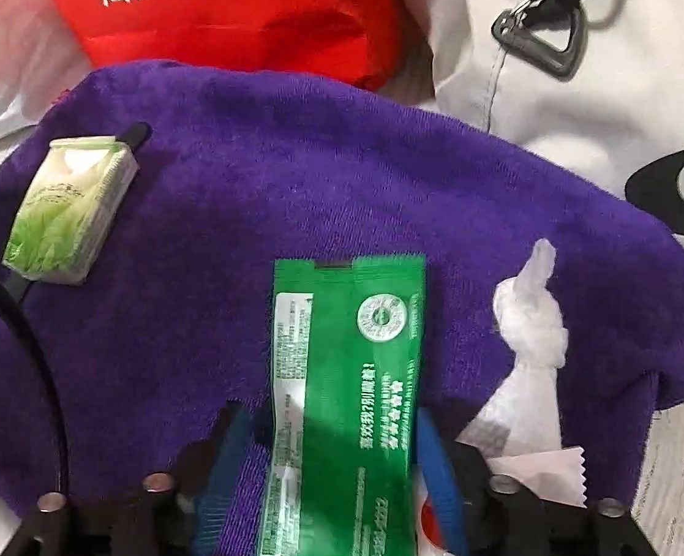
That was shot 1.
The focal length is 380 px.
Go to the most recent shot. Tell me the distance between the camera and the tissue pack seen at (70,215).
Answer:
14.1 cm
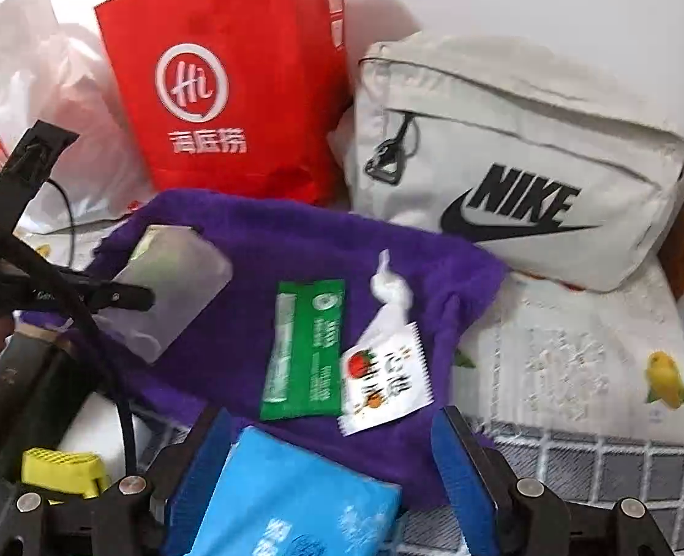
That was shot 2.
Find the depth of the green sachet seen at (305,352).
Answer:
26.9 cm
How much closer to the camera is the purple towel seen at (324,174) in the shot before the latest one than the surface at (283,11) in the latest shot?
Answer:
7.8 cm
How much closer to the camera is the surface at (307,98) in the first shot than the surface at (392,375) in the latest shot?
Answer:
7.9 cm
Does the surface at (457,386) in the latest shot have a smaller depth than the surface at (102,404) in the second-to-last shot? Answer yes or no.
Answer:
no
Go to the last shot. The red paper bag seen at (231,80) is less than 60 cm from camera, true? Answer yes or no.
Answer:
yes
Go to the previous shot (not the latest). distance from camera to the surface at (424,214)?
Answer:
15.3 cm
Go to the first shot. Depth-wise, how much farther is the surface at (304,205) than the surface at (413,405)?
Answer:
3.9 cm
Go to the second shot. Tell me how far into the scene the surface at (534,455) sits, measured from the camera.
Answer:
20.0 cm
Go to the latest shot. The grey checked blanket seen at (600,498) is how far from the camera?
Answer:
17.2 cm
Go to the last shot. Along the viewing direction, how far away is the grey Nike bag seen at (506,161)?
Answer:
27.3 cm
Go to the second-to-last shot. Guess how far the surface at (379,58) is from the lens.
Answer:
16.2 cm
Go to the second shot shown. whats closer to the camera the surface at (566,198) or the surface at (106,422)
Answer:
the surface at (106,422)
